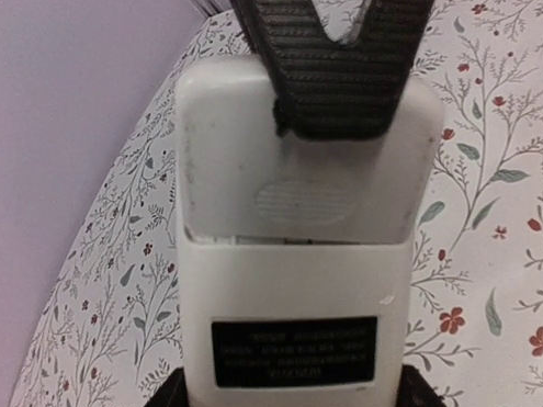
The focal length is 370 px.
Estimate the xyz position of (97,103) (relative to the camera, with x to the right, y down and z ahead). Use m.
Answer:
(-0.315, -0.177, 0.609)

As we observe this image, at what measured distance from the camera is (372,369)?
78 millimetres

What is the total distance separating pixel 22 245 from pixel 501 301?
64.4 cm

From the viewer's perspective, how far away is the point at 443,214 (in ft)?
0.84

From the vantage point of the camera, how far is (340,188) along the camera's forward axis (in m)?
0.07

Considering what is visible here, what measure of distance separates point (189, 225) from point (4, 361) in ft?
2.17

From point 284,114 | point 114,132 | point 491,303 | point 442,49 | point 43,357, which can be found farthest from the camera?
point 114,132

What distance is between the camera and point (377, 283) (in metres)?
0.08

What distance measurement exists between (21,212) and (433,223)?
59.0 centimetres

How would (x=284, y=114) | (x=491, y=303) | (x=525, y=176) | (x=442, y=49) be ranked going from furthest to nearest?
1. (x=442, y=49)
2. (x=525, y=176)
3. (x=491, y=303)
4. (x=284, y=114)

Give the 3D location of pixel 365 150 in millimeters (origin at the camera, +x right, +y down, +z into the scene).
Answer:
(17, -10, 66)

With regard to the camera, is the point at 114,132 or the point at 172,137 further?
the point at 114,132

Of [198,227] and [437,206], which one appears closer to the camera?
[198,227]

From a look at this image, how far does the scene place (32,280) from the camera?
53.9 cm

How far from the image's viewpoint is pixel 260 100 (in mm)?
62

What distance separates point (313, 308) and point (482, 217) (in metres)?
0.21

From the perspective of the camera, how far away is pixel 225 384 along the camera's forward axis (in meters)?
0.08

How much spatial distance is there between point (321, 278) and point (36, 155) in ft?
2.01

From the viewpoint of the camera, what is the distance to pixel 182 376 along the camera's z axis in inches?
3.40

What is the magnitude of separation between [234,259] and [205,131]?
28mm

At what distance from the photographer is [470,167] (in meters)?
0.26

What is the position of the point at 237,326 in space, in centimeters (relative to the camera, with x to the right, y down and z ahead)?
(-0.7, 2.6, 7.8)

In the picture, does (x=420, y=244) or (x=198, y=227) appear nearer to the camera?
(x=198, y=227)
